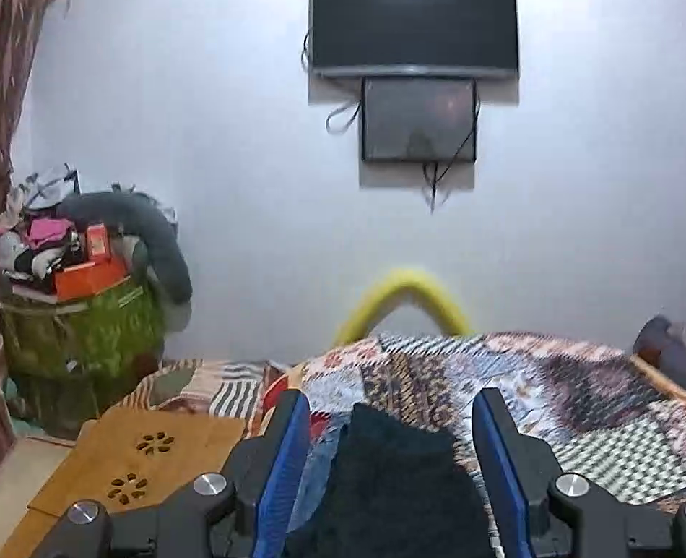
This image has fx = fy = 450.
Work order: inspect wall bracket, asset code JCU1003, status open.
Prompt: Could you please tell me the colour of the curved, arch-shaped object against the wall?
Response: Yellow

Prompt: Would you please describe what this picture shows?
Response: A robot gripper is held over dark fabric in a room with a patterned patchwork cover, a pile of belongings on the left and a screen on a pale wall.

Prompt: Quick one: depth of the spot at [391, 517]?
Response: About 0.53 m

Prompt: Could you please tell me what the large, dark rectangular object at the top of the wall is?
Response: It is a flat-screen television.

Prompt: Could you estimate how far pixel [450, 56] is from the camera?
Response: About 1.36 m

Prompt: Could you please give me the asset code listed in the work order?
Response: JCU1003

